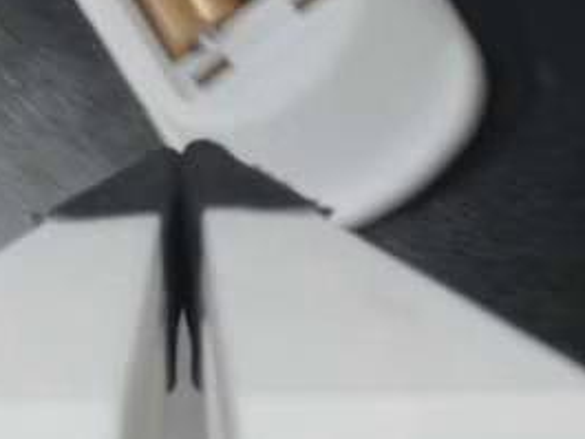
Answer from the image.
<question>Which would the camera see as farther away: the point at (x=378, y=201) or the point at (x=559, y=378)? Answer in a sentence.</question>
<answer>Of the point at (x=378, y=201) and the point at (x=559, y=378), the one sitting further away is the point at (x=378, y=201).</answer>
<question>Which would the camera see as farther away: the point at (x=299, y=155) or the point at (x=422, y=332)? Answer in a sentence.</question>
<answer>Of the point at (x=299, y=155) and the point at (x=422, y=332), the one sitting further away is the point at (x=299, y=155).</answer>
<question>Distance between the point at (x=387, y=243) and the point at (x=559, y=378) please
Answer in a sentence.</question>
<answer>The vector from the point at (x=387, y=243) to the point at (x=559, y=378) has a length of 161 mm.</answer>
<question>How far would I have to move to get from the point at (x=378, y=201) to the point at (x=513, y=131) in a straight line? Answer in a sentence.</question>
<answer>Going straight from the point at (x=378, y=201) to the point at (x=513, y=131) covers 24 mm.</answer>
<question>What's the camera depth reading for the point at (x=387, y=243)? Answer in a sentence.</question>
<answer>In this image, the depth of the point at (x=387, y=243) is roughly 232 mm.</answer>
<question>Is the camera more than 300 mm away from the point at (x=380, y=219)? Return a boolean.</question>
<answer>false</answer>
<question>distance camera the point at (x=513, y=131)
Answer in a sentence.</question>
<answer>The point at (x=513, y=131) has a depth from the camera of 225 mm.</answer>
